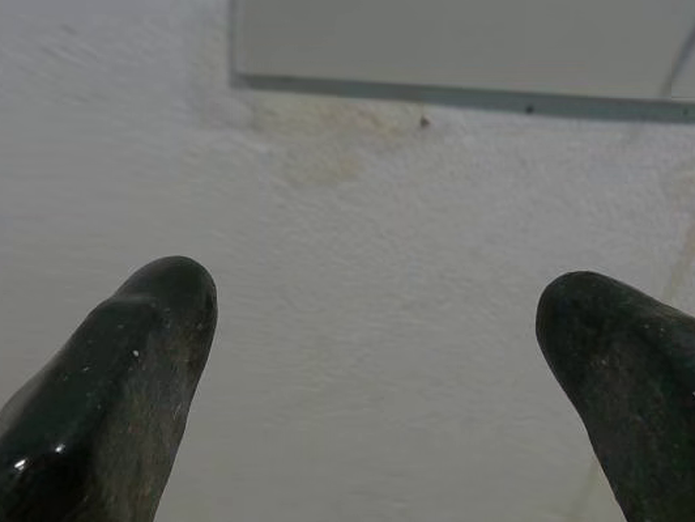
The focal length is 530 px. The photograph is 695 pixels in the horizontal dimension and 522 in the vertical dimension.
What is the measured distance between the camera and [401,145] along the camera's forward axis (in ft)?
0.873

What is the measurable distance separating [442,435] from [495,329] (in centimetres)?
10.1

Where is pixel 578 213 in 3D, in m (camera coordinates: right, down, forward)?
(0.130, -0.027, 0.298)

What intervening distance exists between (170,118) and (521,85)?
0.169 meters

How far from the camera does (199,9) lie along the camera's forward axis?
22.4 cm

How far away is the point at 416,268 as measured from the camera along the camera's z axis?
0.309 metres

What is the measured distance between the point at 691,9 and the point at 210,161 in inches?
9.31

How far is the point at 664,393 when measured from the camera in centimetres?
6.8

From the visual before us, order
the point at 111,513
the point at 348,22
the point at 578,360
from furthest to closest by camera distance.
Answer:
the point at 348,22, the point at 578,360, the point at 111,513

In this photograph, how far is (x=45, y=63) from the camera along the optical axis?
23.1 centimetres

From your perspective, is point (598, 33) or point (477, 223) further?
point (477, 223)

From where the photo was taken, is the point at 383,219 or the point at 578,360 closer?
the point at 578,360

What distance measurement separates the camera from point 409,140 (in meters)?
0.265

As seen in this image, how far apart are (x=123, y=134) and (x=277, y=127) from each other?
0.243ft

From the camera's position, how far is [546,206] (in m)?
0.293

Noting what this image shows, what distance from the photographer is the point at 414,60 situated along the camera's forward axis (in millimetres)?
241

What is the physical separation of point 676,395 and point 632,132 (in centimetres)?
24.9

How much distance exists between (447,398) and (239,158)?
8.64 inches

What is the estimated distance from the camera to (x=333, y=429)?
377 millimetres

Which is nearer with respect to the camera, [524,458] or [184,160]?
[184,160]

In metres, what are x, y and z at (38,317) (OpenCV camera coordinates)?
(-0.179, 0.032, 0.306)

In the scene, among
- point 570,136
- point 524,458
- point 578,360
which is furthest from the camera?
point 524,458

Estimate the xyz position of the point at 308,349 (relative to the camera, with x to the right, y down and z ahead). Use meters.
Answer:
(-0.024, 0.055, 0.335)
